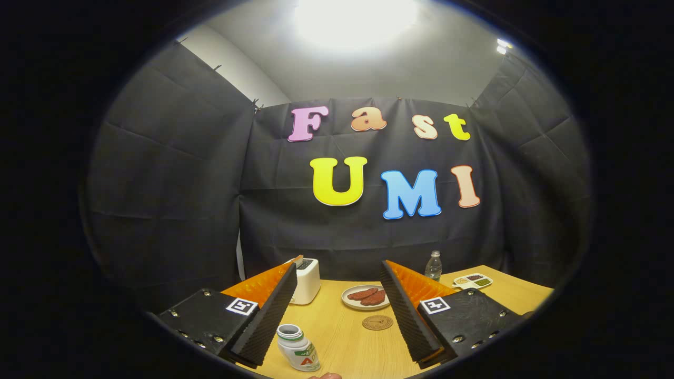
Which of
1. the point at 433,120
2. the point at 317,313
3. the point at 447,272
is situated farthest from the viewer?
the point at 433,120

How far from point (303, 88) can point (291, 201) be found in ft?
5.889

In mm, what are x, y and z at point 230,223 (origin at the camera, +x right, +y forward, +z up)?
(-640, 804, -209)

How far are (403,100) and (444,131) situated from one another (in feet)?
1.340

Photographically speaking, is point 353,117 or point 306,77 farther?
point 306,77

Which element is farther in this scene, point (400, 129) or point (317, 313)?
point (400, 129)

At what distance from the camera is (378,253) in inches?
32.42

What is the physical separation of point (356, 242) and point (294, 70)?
2.147m

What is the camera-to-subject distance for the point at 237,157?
3.021ft

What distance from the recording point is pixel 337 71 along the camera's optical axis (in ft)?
4.784

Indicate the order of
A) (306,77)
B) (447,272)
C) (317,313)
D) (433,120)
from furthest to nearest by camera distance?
(306,77) > (433,120) > (447,272) > (317,313)

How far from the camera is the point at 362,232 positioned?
862mm

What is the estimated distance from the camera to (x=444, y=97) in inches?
59.71

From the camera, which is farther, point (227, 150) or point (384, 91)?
point (384, 91)

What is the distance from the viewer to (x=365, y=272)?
80.5 centimetres

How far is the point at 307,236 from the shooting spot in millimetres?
882

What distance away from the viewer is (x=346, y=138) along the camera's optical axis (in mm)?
995

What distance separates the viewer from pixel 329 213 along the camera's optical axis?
0.901m

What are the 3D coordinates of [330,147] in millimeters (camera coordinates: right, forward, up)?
(-68, 989, 304)

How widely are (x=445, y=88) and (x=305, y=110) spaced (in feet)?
5.712

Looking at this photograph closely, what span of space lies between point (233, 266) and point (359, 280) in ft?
2.379

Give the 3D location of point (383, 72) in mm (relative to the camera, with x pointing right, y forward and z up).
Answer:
(473, 1405, 1545)

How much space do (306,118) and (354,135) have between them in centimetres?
36.4
